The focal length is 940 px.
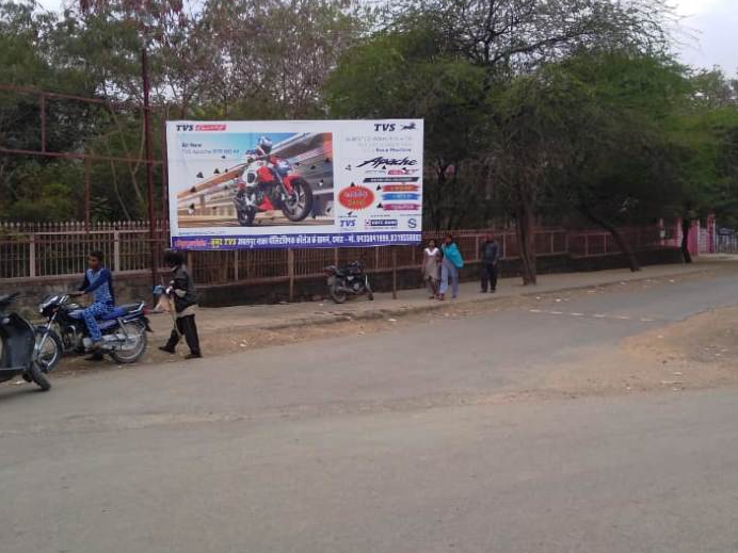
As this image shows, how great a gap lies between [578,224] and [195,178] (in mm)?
24369

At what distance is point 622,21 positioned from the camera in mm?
26749

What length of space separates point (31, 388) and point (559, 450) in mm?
6812

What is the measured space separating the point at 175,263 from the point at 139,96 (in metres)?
19.6

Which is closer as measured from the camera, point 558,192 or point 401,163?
point 401,163

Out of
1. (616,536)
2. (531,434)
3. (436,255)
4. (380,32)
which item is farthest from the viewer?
(380,32)

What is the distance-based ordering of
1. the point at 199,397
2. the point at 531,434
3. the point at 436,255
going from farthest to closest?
the point at 436,255
the point at 199,397
the point at 531,434

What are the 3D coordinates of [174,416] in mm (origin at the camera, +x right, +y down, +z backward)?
(-2005, 1436, -9774)

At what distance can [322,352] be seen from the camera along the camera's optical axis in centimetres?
1470

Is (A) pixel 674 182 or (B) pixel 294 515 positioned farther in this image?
(A) pixel 674 182

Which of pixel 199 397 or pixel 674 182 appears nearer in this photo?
pixel 199 397

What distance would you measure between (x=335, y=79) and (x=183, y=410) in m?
19.5

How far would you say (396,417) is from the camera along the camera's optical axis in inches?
377

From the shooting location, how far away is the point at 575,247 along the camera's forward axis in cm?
3769

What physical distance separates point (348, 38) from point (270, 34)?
259 cm

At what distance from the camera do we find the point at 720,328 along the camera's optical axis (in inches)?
697

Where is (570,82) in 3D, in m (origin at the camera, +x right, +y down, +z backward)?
(5.49, -5.30, -25.41)

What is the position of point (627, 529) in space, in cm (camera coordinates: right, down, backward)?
(151, 147, -553)

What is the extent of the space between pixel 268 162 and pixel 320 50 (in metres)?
13.3

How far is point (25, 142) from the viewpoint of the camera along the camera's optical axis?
31.0 meters

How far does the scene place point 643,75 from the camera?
2969 centimetres

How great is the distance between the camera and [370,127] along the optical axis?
20.6 meters

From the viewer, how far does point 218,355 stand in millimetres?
14496
